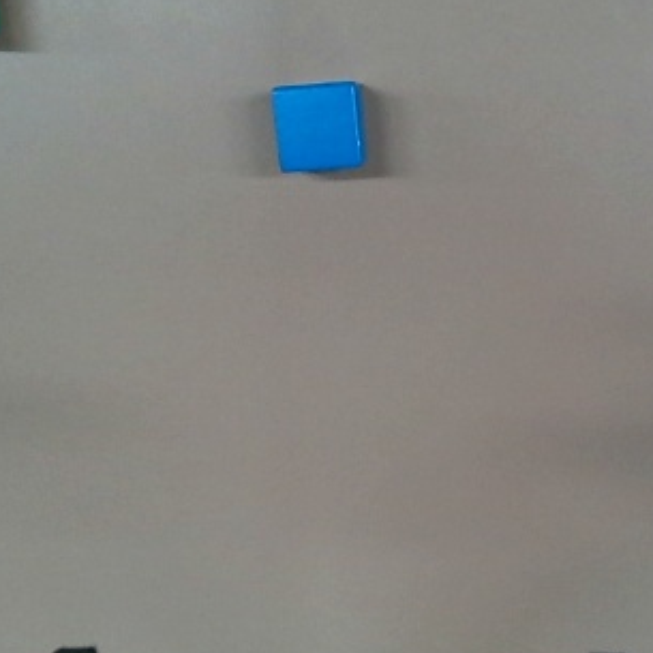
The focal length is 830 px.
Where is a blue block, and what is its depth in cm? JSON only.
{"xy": [320, 116], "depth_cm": 49.1}
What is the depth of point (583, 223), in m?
0.56
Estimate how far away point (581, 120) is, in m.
0.53
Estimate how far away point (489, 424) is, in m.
0.60
